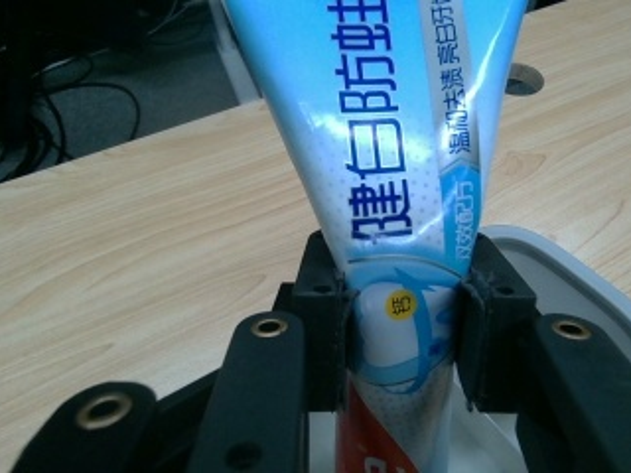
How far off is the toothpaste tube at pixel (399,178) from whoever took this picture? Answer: 8.6 centimetres
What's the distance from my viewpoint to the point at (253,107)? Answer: 37.9 centimetres
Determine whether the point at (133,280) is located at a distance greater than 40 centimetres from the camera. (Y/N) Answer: N
